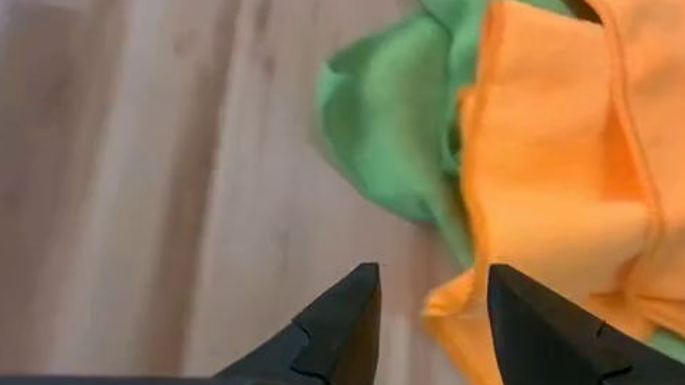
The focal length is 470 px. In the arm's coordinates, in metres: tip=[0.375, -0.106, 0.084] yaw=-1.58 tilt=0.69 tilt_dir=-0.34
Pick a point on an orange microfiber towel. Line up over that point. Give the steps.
Orange microfiber towel: pixel (654, 181)
Going straight down, the gripper lands at: (364, 315)
Offset right in the picture ~ 0.106 m
Offset up in the picture ~ 0.050 m
Picture right, in the arm's axes = (cos(yaw), sin(yaw)) = (cos(-1.58), sin(-1.58)) = (-0.009, -1.000)
Picture up, in the arm's axes = (-sin(yaw), cos(yaw)) = (1.000, -0.009)
Move = offset right * picture right + offset up * picture up = 0.106 * (-0.009, -1.000) + 0.050 * (1.000, -0.009) = (0.049, -0.106) m
Target = tip + move = (0.375, -0.106) + (0.049, -0.106) = (0.424, -0.212) m
Distance to move = sqrt(0.049**2 + (-0.106)**2) = 0.117 m
Lined up to begin with (within 0.02 m)? 0.117 >= 0.02, so no
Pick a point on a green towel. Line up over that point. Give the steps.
Green towel: pixel (391, 80)
Going straight down, the gripper lands at: (364, 315)
Offset right in the picture ~ 0.008 m
Offset up in the picture ~ 0.107 m
Picture right, in the arm's axes = (cos(yaw), sin(yaw)) = (cos(-1.58), sin(-1.58)) = (-0.009, -1.000)
Picture up, in the arm's axes = (-sin(yaw), cos(yaw)) = (1.000, -0.009)
Move = offset right * picture right + offset up * picture up = 0.008 * (-0.009, -1.000) + 0.107 * (1.000, -0.009) = (0.107, -0.009) m
Target = tip + move = (0.375, -0.106) + (0.107, -0.009) = (0.482, -0.115) m
Distance to move = sqrt(0.107**2 + (-0.009)**2) = 0.107 m
Lined up to begin with (within 0.02 m)? 0.107 >= 0.02, so no
